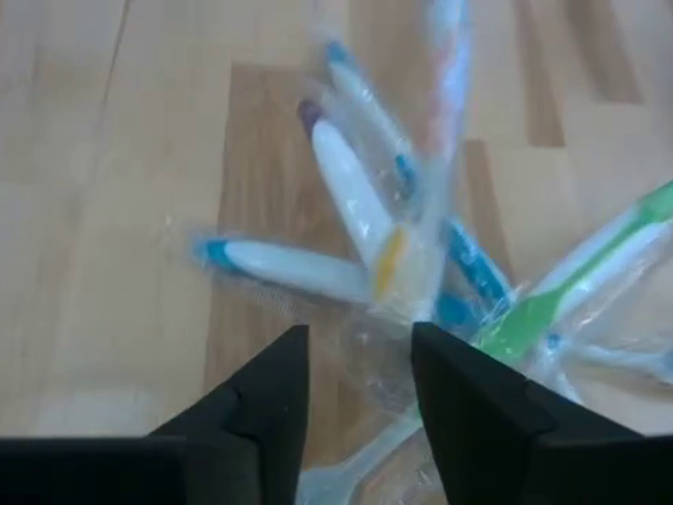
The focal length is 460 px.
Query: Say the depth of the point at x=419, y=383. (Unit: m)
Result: 0.099m.
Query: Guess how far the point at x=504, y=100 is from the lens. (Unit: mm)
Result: I'd estimate 189mm.
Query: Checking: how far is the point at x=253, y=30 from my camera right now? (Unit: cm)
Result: It's roughly 18.1cm from the lens.
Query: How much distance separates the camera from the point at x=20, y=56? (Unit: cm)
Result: The depth is 16.0cm.
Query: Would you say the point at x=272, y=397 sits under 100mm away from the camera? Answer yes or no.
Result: yes
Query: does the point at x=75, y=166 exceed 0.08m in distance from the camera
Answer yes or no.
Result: yes
